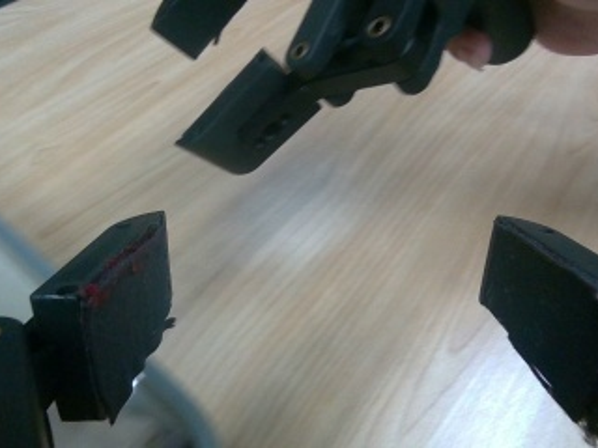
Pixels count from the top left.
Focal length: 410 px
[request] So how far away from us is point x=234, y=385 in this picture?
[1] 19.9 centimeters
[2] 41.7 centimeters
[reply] 1
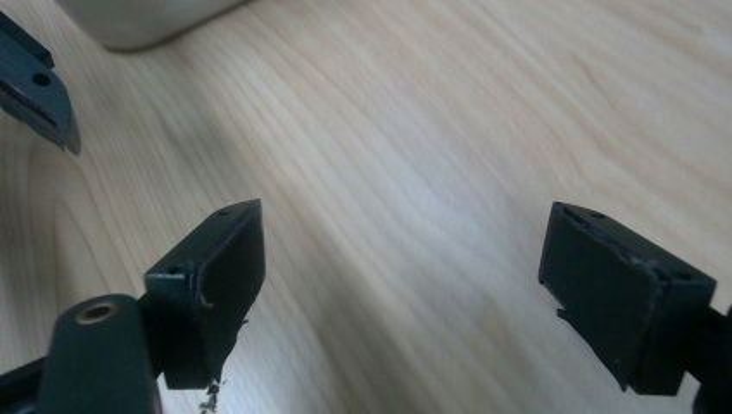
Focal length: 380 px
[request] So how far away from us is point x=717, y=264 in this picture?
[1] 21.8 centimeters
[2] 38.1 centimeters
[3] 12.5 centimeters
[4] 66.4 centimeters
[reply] 3
